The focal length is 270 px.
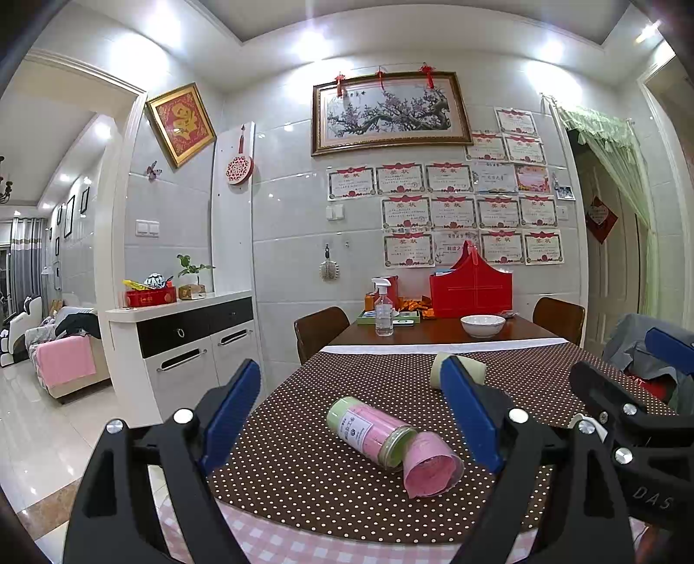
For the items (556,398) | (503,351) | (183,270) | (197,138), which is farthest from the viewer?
(197,138)

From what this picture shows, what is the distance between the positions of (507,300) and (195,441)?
1366mm

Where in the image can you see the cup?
[431, 467]

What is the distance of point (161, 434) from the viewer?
0.058 m

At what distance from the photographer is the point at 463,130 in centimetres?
127.8

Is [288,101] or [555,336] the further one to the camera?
[288,101]

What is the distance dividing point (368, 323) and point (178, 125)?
5.681 ft

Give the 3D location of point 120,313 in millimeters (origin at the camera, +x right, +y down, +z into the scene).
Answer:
(-901, 90, 767)

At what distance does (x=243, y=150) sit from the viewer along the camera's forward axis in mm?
1586

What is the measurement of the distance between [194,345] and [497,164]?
1910 millimetres

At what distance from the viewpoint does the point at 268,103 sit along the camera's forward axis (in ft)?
5.082

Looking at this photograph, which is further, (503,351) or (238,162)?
(238,162)

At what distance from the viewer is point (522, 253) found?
1.287 metres

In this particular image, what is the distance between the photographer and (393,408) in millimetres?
467

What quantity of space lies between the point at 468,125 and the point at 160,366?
2034mm

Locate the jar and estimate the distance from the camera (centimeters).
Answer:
(368,430), 30.9 centimeters

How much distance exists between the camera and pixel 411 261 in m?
1.444

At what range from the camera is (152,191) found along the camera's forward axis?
3.766 feet

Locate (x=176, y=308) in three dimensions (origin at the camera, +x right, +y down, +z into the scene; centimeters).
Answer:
(-77.9, 8.4, 102.8)
